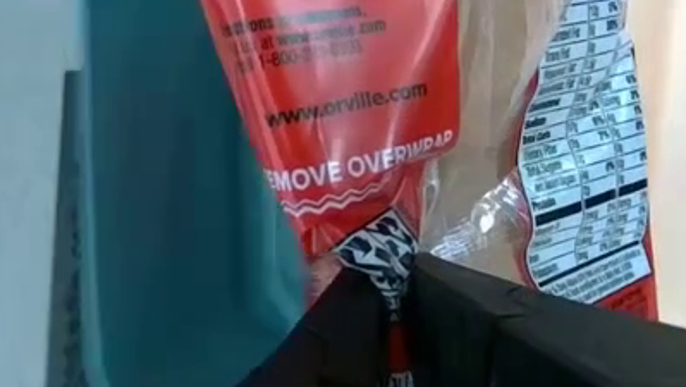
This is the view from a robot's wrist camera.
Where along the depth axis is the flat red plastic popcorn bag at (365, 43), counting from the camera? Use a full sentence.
The estimated depth of the flat red plastic popcorn bag at (365, 43) from the camera is 0.095 m.

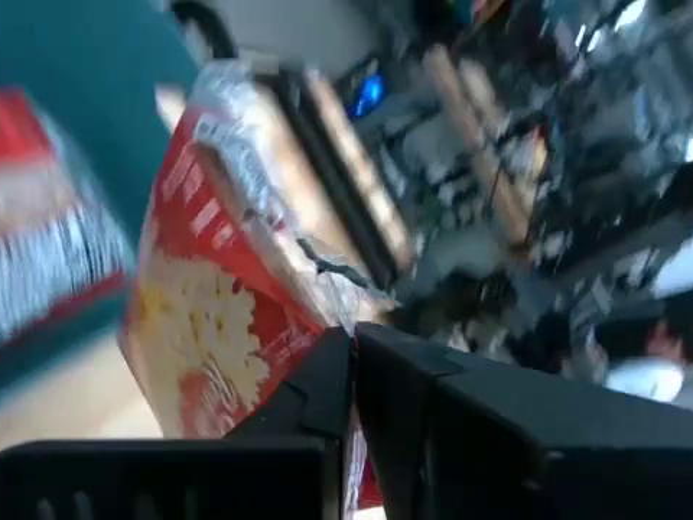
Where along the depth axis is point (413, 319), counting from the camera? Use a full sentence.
The estimated depth of point (413, 319) from the camera is 0.630 m.

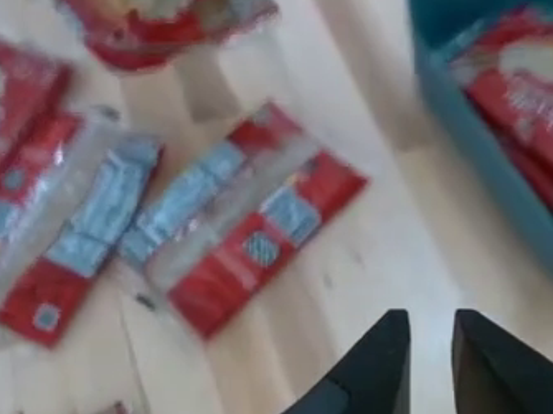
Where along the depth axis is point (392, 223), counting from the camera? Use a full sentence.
The estimated depth of point (392, 223) from the camera is 0.391 m.

